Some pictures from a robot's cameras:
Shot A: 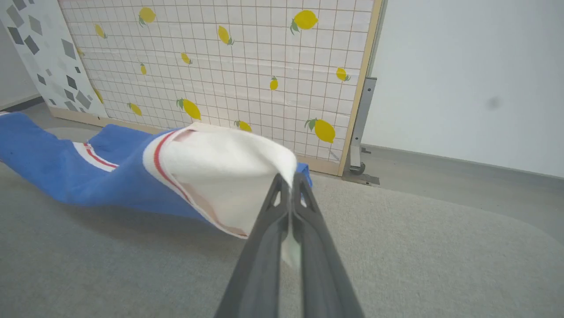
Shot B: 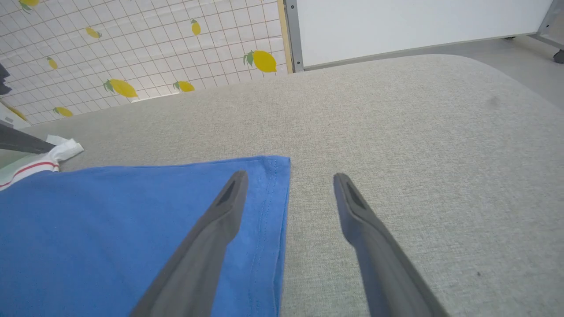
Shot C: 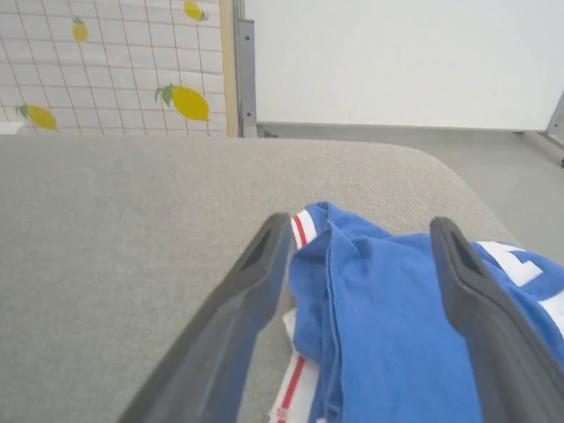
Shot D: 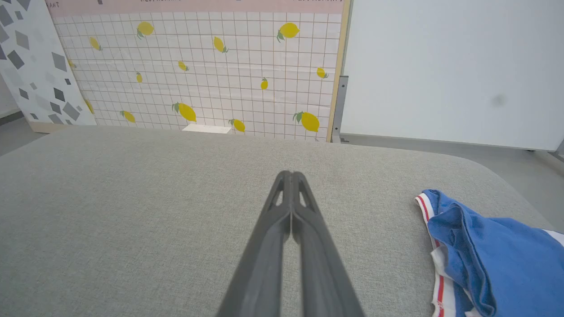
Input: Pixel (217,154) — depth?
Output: 40.1 cm
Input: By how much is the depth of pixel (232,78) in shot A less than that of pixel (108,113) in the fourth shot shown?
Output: 30.5 cm
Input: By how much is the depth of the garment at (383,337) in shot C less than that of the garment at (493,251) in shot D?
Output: 3.4 cm
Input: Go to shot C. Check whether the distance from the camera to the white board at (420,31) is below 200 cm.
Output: Yes
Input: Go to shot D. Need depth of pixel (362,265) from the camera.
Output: 23.7 cm
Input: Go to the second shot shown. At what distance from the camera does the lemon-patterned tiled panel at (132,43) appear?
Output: 69.8 cm
